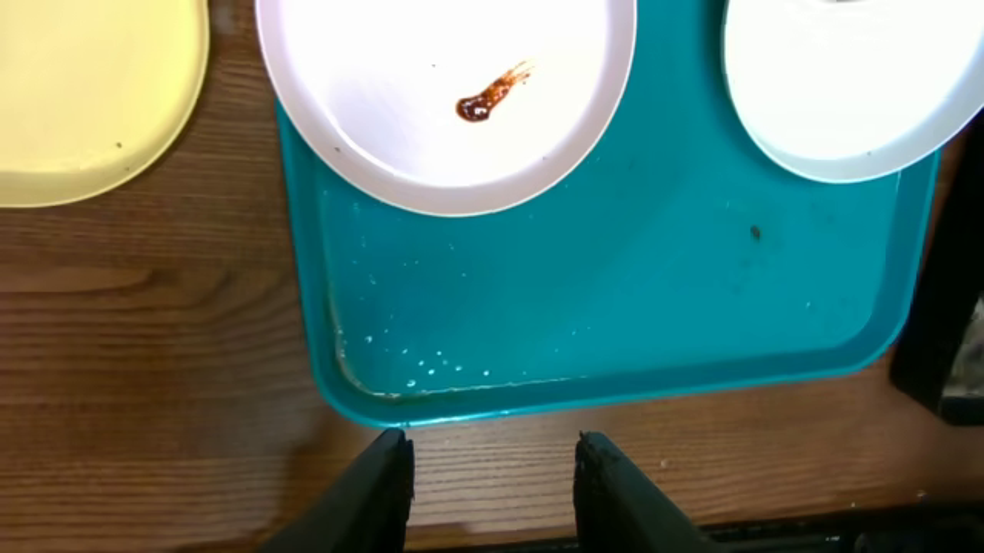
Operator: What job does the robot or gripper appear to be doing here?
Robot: It seems to be handling or clearing used dishes around a tray.
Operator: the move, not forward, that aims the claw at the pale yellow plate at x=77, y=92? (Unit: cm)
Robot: 20.4 cm left, then 4.7 cm up
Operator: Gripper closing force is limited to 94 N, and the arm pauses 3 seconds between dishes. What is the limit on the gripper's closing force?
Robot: 94 N
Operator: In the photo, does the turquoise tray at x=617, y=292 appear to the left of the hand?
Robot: no
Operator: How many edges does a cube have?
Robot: Twelve edges
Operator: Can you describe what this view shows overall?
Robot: A turquoise tray with water drops on it sits on a dark brown wooden surface, with two pale round dishes at its upper edge, one carrying a reddish-brown smear. Part of a yellow dish shows at the upper left. Two dark gripper fingers reach in from the bottom, and a black object is at the right edge.
